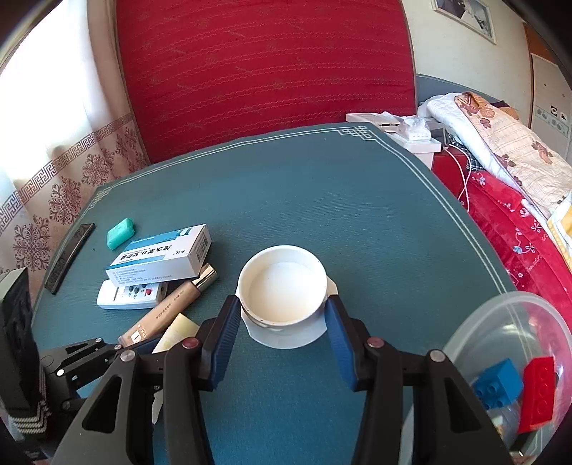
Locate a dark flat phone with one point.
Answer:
(70, 258)

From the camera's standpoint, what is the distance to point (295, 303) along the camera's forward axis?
0.114 metres

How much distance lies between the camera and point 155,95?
2.658 ft

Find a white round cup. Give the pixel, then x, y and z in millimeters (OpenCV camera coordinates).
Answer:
(282, 283), at (1, 21, 122)

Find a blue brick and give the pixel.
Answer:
[497,386]

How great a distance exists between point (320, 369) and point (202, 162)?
1.353 feet

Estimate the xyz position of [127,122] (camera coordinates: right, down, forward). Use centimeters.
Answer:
(-79.6, -63.2, 79.7)

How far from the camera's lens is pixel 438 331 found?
133mm

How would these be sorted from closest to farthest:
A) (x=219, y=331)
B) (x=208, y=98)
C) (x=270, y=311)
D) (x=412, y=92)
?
1. (x=219, y=331)
2. (x=270, y=311)
3. (x=208, y=98)
4. (x=412, y=92)

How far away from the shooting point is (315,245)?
21.6cm

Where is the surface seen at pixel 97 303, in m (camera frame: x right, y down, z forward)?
(-0.218, 0.070, 0.186)

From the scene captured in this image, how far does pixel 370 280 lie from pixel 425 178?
21.0 cm

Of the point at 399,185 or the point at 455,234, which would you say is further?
the point at 399,185

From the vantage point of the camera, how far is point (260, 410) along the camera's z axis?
0.121 meters

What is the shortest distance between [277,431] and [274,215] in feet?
0.714

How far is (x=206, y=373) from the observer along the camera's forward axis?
0.065 meters

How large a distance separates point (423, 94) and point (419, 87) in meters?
0.064

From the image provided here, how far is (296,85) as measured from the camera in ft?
3.058

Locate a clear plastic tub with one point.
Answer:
(501, 322)

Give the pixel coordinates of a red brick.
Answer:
(538, 393)

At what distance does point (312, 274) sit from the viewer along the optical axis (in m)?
0.122

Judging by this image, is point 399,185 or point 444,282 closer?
point 444,282
